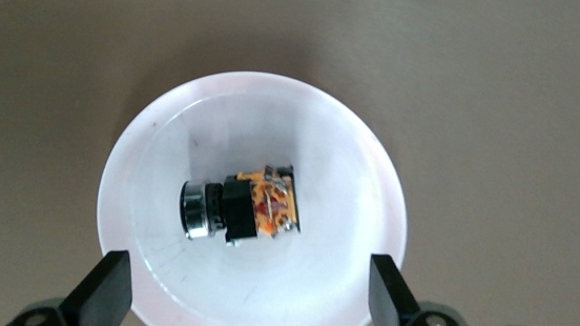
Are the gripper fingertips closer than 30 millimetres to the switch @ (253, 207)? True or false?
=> false
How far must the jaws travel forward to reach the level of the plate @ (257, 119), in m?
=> around 0.089 metres
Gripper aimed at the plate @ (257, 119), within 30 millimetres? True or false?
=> false
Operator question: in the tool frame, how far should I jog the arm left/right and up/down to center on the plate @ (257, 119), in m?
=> 0.002 metres left and 0.047 metres up
